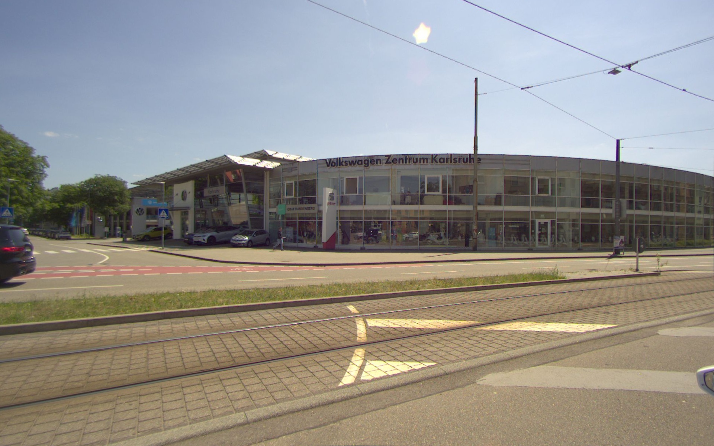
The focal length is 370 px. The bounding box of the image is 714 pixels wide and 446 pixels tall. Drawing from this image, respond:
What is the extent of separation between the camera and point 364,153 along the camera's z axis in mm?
29461

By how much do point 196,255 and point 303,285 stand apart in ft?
52.0

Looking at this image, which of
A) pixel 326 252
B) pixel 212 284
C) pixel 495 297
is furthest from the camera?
pixel 326 252

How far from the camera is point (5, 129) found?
59.4 metres

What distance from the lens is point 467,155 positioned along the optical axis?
93.0 ft

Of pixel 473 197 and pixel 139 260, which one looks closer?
pixel 139 260

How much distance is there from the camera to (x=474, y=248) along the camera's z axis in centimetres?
2628

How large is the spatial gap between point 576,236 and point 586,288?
23.8m

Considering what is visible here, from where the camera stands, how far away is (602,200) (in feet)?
108

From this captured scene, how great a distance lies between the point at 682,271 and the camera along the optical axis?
13.1m

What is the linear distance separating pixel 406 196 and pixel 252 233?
44.7 feet

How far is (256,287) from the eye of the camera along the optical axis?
8.22 m

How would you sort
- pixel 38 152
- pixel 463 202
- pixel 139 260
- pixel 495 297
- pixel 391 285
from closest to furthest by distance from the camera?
pixel 495 297 → pixel 391 285 → pixel 139 260 → pixel 463 202 → pixel 38 152

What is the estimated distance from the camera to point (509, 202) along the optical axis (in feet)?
93.5

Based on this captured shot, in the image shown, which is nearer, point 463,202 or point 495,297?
point 495,297

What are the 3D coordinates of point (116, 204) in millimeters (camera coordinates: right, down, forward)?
(-42439, -3457, 63757)

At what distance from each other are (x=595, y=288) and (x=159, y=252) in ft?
78.9

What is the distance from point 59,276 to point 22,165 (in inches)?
2586

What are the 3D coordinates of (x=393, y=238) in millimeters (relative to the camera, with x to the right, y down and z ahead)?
(2750, 948, 29637)

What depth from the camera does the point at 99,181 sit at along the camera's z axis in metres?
62.3

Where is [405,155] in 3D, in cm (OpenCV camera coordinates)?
(359, -527, 2859)

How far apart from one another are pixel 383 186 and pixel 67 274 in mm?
24627

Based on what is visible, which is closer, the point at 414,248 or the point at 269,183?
the point at 414,248
